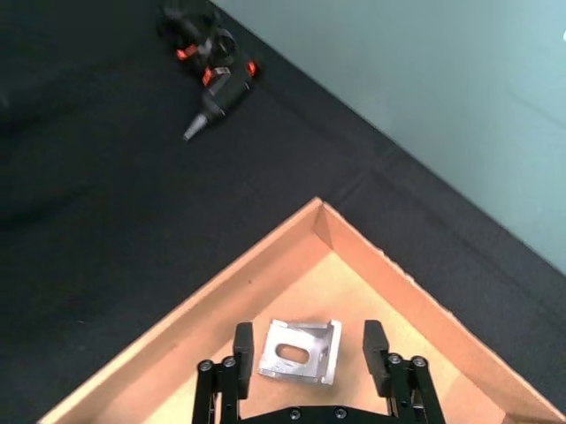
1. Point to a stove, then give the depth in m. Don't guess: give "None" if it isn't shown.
None
2. Find an angle iron. Give the pixel, then the depth in m. Don't guess: give "None" if it isn't shown.
[300, 351], 0.231 m
3. 0.33 m — is pixel [384, 288] closer than that to the camera?
Yes
